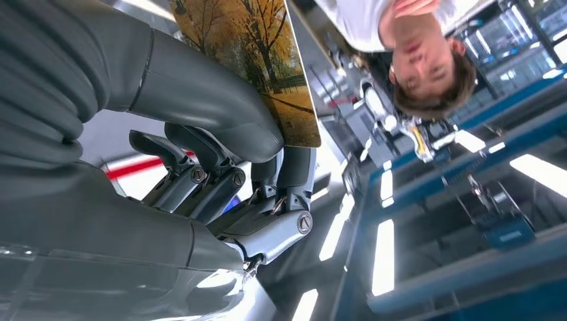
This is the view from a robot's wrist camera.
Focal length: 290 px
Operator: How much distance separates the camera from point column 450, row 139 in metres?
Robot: 1.95
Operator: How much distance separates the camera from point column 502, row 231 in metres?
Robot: 1.76
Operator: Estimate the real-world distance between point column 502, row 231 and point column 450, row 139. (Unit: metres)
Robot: 0.65
